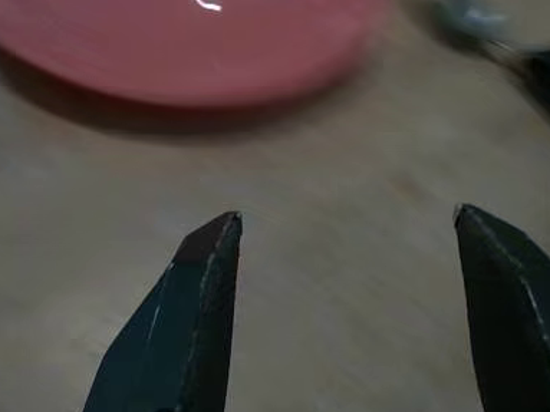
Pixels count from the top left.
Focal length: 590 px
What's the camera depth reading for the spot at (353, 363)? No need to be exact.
It's roughly 7 in from the lens.
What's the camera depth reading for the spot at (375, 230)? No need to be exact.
It's roughly 9 in from the lens.
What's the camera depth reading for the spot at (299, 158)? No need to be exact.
It's roughly 9 in from the lens.
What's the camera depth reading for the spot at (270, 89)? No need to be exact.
It's roughly 10 in from the lens.
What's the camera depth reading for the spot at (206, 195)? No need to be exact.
It's roughly 8 in from the lens.
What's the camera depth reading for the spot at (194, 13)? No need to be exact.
It's roughly 11 in from the lens.
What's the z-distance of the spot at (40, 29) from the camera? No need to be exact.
It's 10 in away.
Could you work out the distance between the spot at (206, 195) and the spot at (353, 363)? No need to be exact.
About 3 in.
